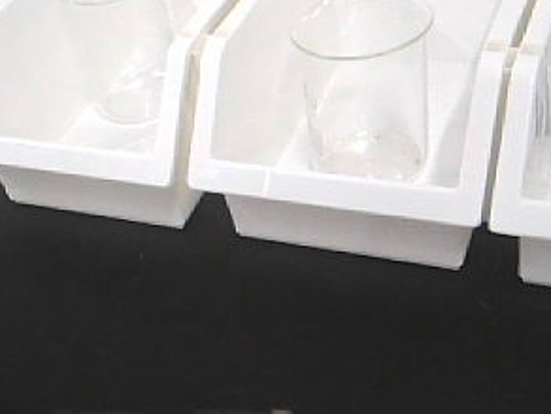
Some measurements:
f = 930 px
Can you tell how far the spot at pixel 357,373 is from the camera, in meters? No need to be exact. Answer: 0.45 m
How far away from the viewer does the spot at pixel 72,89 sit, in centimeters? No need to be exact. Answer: 63 cm
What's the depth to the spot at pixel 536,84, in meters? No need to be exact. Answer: 0.44 m
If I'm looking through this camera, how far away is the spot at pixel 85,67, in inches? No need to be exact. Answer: 25 in
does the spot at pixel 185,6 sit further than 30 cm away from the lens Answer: yes
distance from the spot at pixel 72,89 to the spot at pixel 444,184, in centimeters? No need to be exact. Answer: 26 cm
